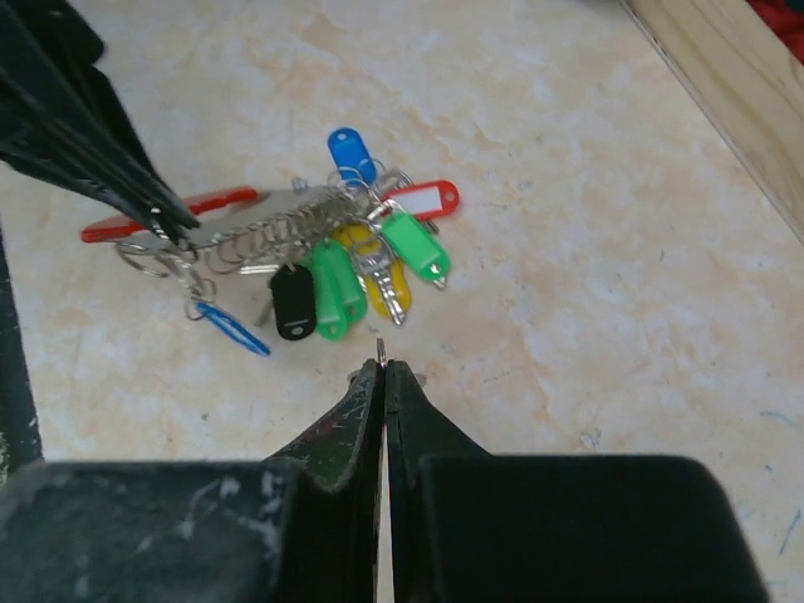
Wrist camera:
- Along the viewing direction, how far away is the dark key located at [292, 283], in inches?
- 10 in
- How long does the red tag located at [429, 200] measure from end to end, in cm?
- 3 cm
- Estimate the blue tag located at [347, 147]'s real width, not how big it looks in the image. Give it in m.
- 0.02 m
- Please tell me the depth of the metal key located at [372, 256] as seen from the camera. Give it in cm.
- 28 cm
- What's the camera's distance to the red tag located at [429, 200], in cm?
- 30 cm
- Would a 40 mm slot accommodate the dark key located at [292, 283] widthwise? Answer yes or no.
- Yes
